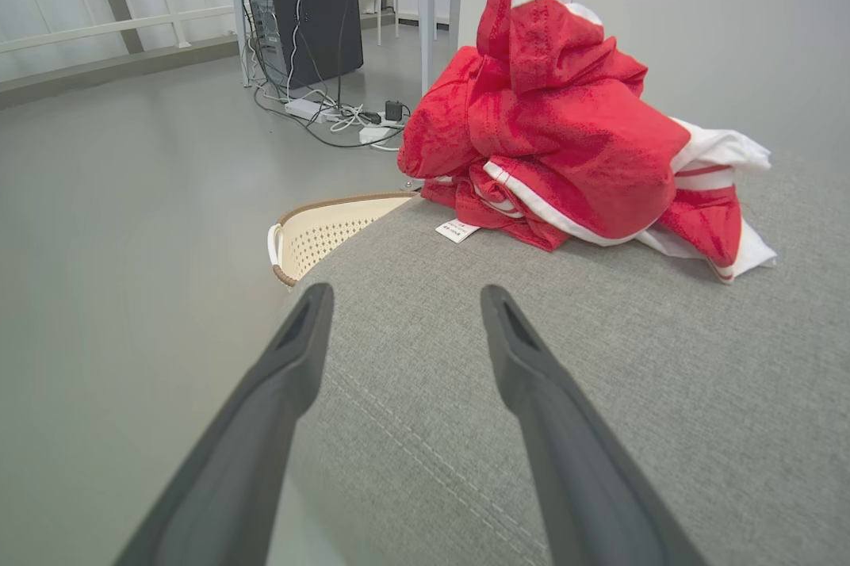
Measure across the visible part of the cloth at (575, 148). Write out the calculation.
Real span: about 23.1 cm
Edge pixels: (449, 65), (755, 266)
Apparent span = sqrt((755 - 449)^2 + (266 - 65)^2) = 366 px
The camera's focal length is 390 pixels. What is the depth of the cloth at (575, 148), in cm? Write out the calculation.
Distance = focal length * real span / apparent span = 390 * 23.1 / 366 = 24.6 cm
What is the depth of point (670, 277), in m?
0.22
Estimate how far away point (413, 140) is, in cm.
28.6
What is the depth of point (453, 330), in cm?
21.7
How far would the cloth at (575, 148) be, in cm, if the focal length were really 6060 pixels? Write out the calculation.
Distance = focal length * real span / apparent span = 6060 * 23.1 / 366 = 382.5 cm
